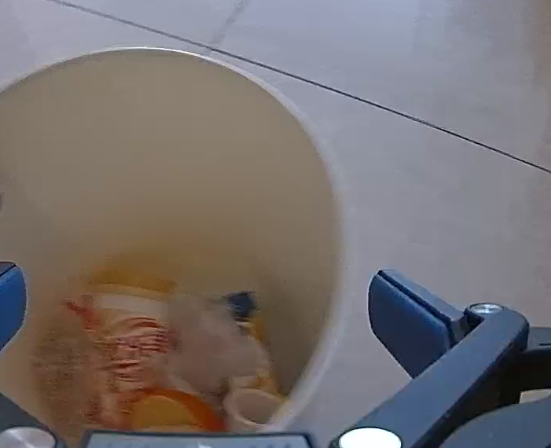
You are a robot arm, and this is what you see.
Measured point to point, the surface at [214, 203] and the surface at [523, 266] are thirty-one centimetres apart.
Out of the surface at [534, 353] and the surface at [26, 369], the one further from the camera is the surface at [26, 369].
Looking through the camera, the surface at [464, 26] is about sixty-seven centimetres away.
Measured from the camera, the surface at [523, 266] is fifty-three centimetres away.
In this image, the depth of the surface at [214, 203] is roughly forty-two centimetres.
